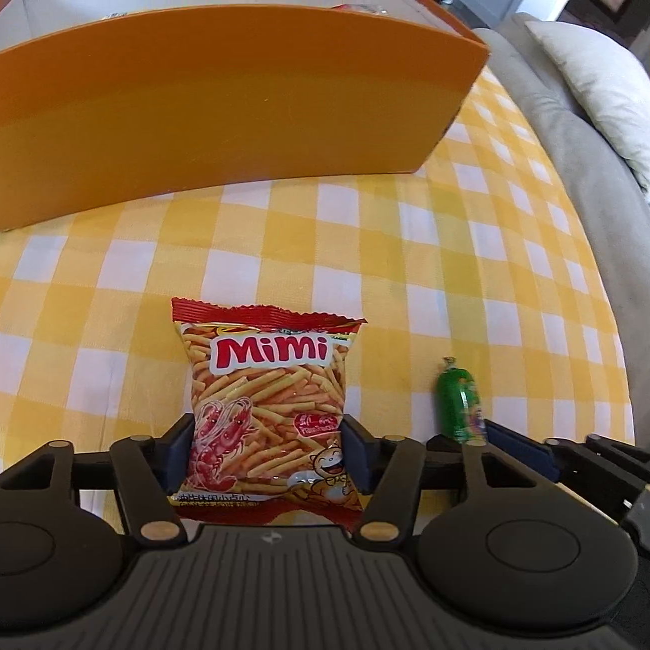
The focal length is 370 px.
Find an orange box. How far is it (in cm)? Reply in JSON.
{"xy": [107, 111], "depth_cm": 13.2}
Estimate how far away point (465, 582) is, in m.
0.04
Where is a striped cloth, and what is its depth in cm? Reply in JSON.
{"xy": [29, 337], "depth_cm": 16.0}
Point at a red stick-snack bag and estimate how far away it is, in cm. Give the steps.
Location: (268, 369)
Edge pixels: (264, 500), (268, 305)
Size in the image = √((268 − 264)² + (500 − 305)²) = 195 px
Physical size ≈ 7.4 cm
Depth = focal length × physical size / size in the image = 370 × 7.4 / 195 = 14.0 cm
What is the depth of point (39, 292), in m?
0.17
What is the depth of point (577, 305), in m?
0.22
